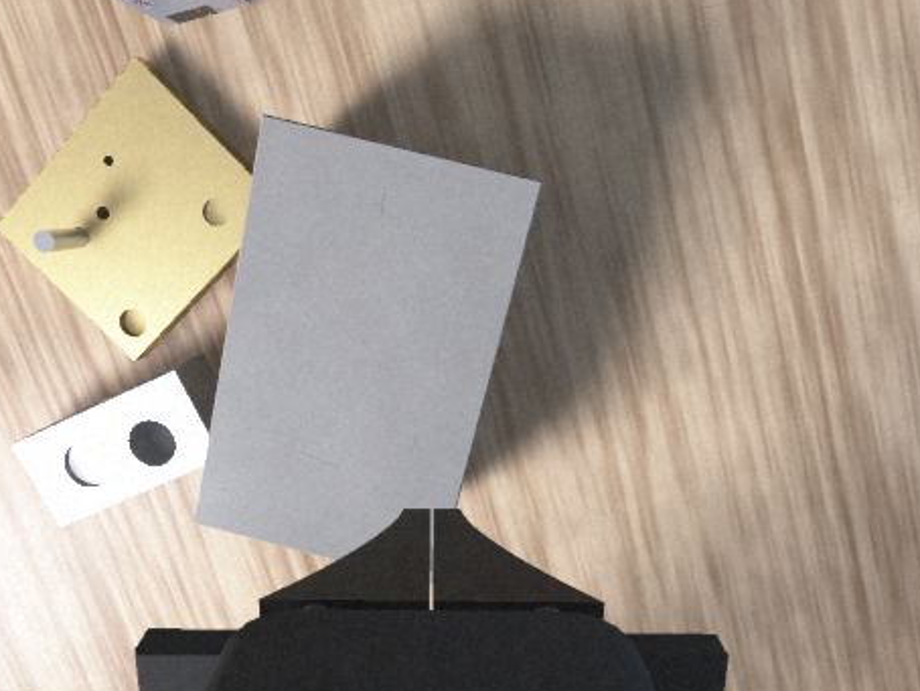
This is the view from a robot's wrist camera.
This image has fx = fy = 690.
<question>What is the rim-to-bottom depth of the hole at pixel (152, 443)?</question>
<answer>1.6 centimetres</answer>
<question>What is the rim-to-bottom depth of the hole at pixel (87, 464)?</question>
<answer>0.4 centimetres</answer>
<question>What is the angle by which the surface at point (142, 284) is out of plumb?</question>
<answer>90°</answer>
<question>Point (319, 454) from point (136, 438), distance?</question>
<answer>13.0 centimetres</answer>
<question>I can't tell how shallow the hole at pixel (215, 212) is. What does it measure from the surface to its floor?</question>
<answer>0.3 centimetres</answer>
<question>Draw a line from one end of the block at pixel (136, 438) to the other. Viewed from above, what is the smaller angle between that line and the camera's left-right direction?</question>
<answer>24°</answer>
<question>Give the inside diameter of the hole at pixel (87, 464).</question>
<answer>2.6 centimetres</answer>
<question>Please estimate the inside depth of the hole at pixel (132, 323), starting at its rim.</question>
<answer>0.5 centimetres</answer>
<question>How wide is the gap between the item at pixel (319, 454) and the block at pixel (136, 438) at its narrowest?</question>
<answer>0.9 centimetres</answer>
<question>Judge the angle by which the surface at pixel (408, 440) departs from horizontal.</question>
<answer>0°</answer>
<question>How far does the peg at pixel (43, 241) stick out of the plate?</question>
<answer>3.0 centimetres</answer>
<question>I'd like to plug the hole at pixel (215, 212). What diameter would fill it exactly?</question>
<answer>1.4 centimetres</answer>
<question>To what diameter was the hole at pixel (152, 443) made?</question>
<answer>2.6 centimetres</answer>
